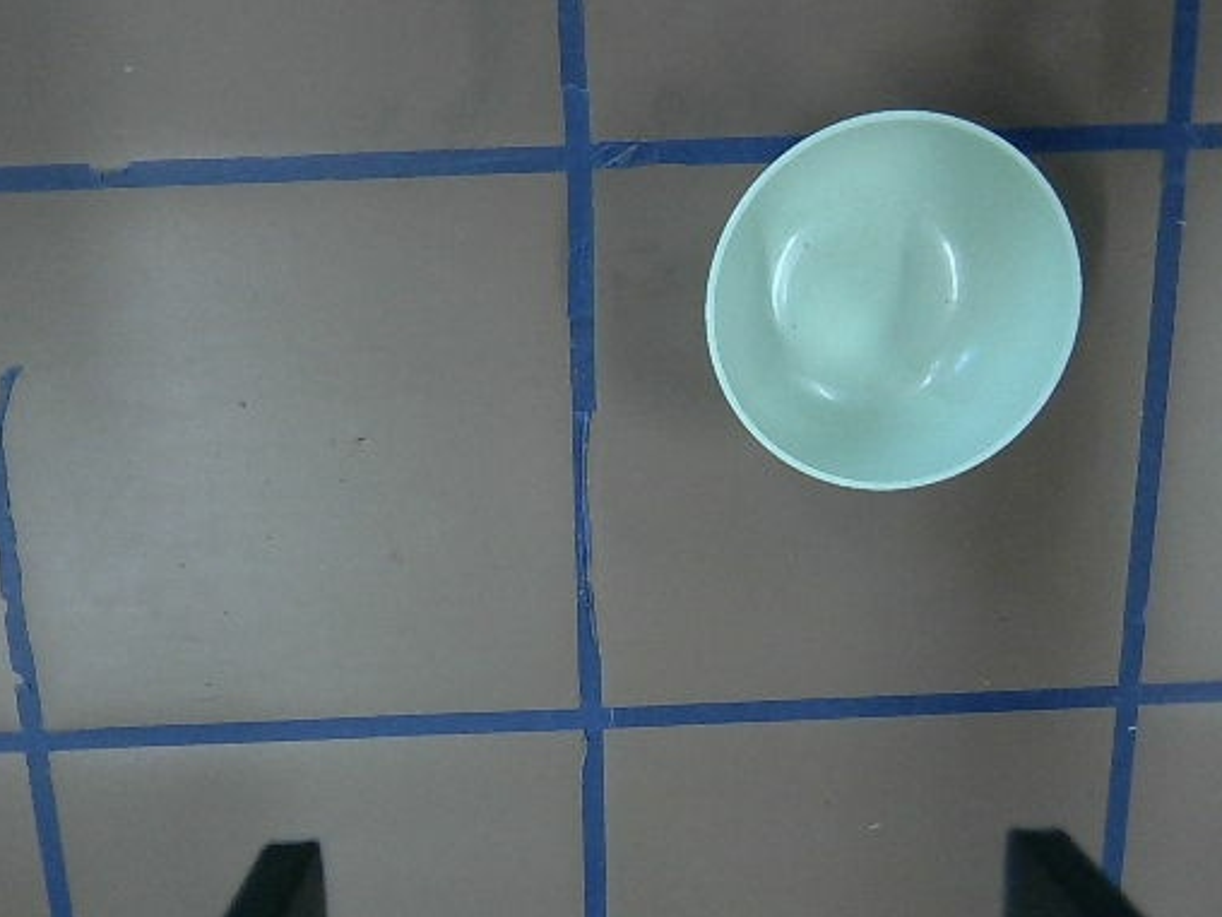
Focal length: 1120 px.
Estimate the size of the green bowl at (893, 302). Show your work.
Real size ≈ 13.5 cm
Edge pixels: (757, 437), (1030, 163)
Size in the image = √((1030 - 757)² + (437 - 163)²) = 387 px
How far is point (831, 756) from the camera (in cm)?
49.9
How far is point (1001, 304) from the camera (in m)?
0.43
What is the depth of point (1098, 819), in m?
0.51
